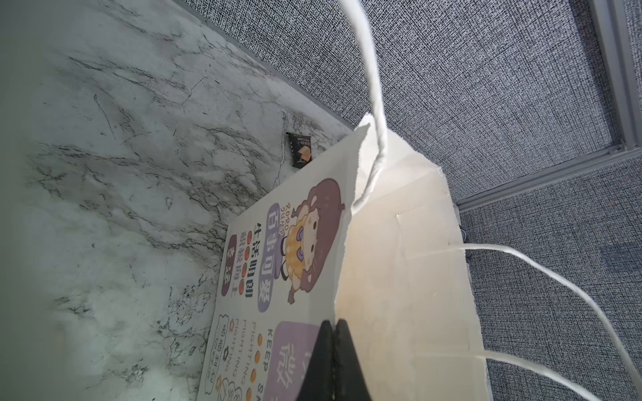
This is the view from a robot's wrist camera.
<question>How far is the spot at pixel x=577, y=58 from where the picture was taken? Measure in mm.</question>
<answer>It's about 471 millimeters away.</answer>
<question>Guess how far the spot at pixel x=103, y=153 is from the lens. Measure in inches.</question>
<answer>10.8 inches, roughly.</answer>
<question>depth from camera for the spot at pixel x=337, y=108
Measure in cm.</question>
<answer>I'd say 60.4 centimeters.</answer>
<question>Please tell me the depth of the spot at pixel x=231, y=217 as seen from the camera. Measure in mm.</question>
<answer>The spot at pixel x=231, y=217 sits about 345 millimeters away.</answer>
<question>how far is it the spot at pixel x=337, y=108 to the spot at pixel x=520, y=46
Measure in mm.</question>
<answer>Approximately 403 millimeters.</answer>
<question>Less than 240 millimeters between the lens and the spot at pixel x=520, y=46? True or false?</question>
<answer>False</answer>
